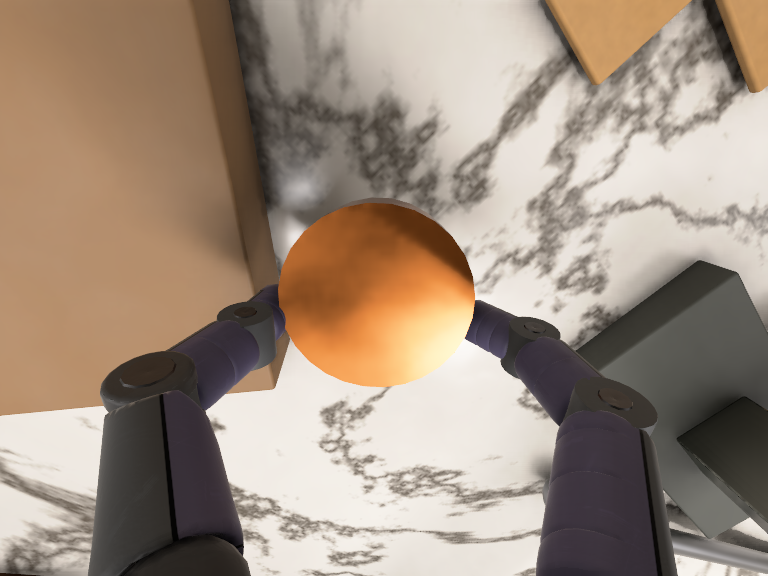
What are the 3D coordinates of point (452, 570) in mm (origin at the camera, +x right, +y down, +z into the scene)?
(69, 286, 343)

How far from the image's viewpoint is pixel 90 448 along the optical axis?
24.3 cm

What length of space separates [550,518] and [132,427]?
0.266 ft

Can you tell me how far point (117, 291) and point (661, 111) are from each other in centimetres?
29.2

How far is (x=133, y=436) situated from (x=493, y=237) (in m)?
0.194

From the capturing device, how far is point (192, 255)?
146 mm

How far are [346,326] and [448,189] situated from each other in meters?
0.112

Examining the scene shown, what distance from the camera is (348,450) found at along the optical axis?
10.48 inches

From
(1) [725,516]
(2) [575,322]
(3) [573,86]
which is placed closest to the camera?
(3) [573,86]

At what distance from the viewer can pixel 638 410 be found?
0.262 feet

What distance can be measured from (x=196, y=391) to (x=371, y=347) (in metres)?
0.059

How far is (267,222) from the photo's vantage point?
188 mm

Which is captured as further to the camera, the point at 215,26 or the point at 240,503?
the point at 240,503

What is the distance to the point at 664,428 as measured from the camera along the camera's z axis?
0.252 m

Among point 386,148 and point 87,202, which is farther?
point 386,148

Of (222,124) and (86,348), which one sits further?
(86,348)

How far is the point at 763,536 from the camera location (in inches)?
14.66

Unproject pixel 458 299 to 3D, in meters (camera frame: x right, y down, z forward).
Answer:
(0.026, 0.004, 0.120)

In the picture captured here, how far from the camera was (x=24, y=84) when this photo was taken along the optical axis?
0.118 m

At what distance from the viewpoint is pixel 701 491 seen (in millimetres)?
286

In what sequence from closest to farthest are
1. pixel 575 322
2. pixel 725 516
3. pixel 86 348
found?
1. pixel 86 348
2. pixel 575 322
3. pixel 725 516

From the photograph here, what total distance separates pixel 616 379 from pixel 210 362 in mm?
249

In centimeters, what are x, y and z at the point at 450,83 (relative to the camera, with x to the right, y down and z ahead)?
(3.4, -10.5, 17.4)
